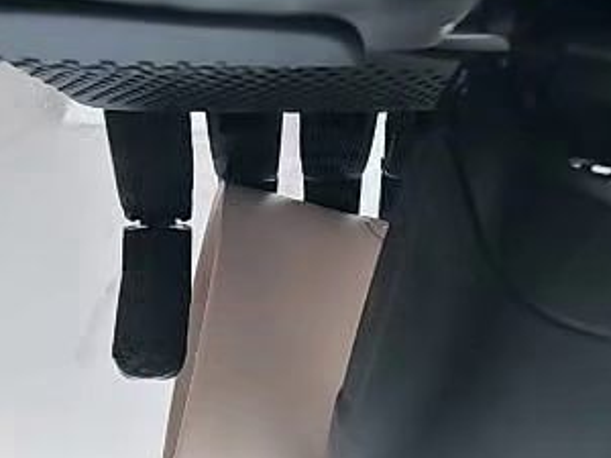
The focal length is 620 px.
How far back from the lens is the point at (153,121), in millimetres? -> 135mm
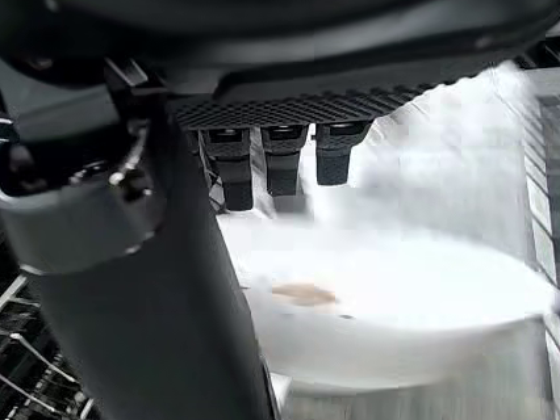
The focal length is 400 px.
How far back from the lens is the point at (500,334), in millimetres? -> 172mm
